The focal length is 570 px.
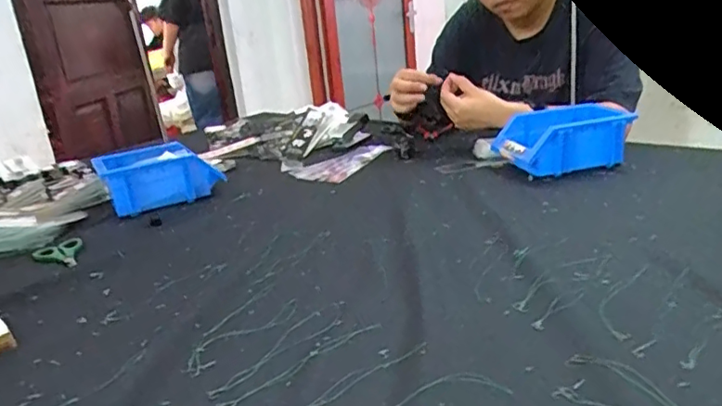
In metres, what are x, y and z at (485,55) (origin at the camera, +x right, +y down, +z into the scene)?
(0.278, -0.330, 1.270)

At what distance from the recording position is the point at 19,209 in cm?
90.3

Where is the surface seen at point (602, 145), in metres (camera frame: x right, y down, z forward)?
(0.360, -0.086, 0.847)

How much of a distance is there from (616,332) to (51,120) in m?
2.021

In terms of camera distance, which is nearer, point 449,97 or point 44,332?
point 44,332

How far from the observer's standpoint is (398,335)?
49.6 cm

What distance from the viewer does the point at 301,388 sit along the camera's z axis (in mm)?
450

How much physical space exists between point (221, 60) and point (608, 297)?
2.316m

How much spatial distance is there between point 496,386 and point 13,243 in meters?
0.703

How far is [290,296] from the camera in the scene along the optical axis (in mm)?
591

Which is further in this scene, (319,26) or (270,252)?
(319,26)

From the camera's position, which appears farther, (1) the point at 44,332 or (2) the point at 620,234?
(2) the point at 620,234

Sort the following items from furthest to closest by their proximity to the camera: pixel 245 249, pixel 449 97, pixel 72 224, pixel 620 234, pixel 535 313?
1. pixel 449 97
2. pixel 72 224
3. pixel 245 249
4. pixel 620 234
5. pixel 535 313

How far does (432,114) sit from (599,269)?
26.75 inches

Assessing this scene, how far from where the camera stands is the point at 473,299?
1.794ft

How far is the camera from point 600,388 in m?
0.416

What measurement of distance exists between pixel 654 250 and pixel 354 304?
0.320 meters

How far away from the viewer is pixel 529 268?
0.585 m

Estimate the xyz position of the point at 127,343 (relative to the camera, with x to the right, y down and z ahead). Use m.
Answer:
(-0.218, 0.132, 0.533)

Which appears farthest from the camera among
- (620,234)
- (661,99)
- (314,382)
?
(661,99)

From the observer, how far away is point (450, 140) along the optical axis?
1.122 m

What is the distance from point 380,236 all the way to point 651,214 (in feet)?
1.082

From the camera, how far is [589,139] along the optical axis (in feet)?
2.748
